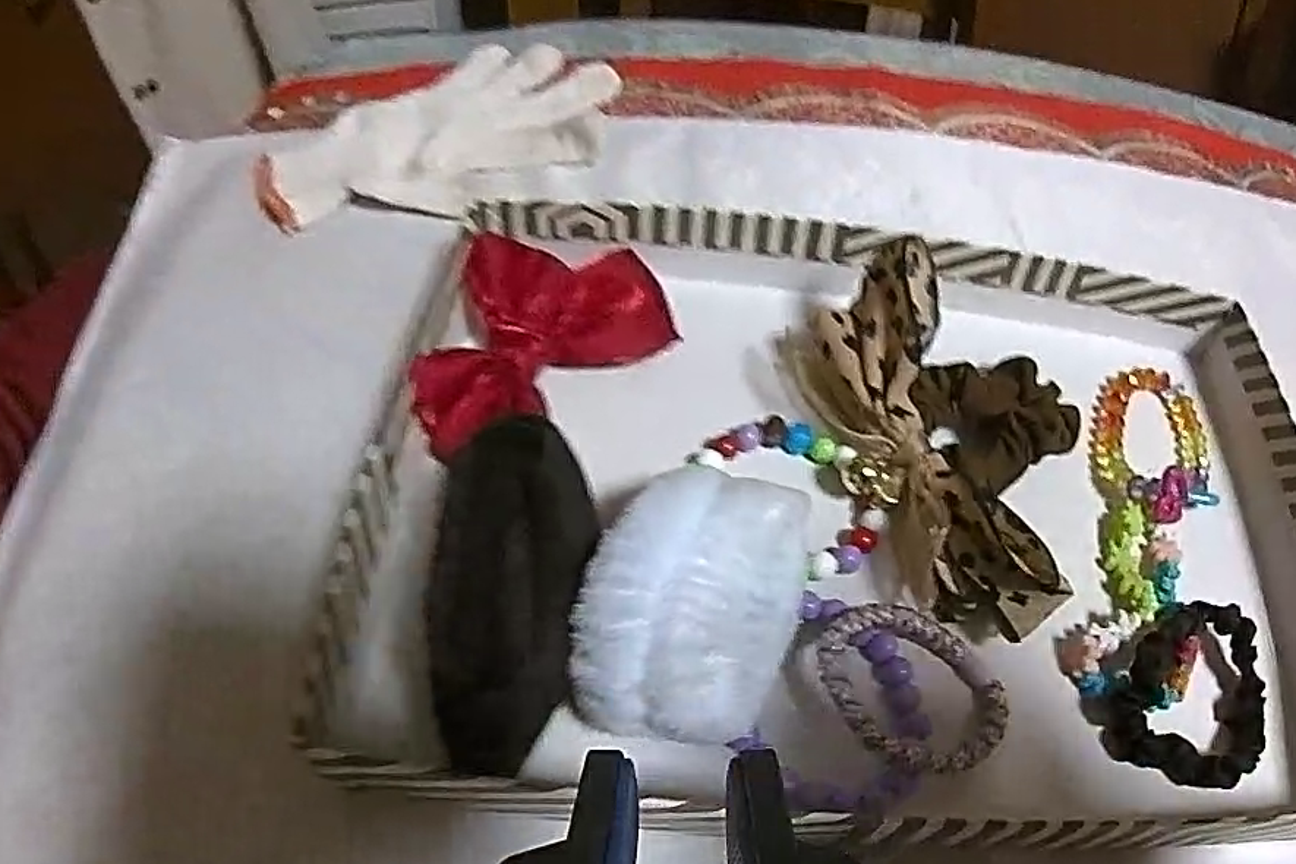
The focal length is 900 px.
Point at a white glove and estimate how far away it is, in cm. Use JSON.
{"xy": [419, 148], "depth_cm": 40.2}
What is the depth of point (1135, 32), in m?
0.77
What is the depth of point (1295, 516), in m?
0.29
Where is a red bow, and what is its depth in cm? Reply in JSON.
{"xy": [541, 314], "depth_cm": 31.8}
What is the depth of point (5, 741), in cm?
24.2
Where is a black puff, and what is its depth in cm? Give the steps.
Pixel: (517, 511)
Edge pixels: (429, 582), (571, 606)
Size in pixels = √((571 − 429)² + (606 − 582)²) = 144 px
True size ≈ 4.1 cm
Depth = focal length × true size / size in pixels = 900 × 4.1 / 144 = 25.6 cm
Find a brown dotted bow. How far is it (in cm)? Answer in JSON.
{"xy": [973, 558], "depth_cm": 27.5}
